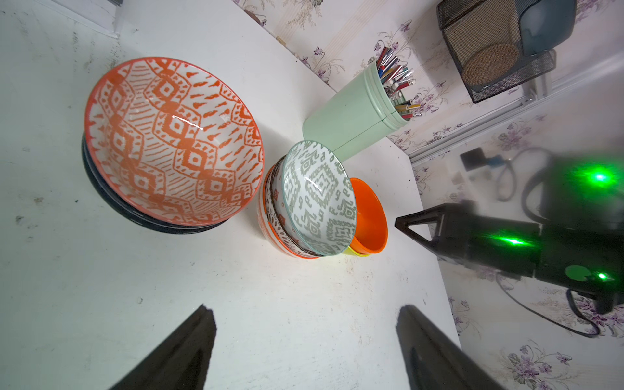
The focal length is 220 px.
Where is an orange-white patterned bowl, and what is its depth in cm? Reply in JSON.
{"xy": [169, 141], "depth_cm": 19.0}
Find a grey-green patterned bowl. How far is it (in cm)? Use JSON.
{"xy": [319, 197], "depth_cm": 29.5}
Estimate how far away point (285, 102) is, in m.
0.40
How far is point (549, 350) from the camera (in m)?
0.54
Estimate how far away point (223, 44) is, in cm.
34.1
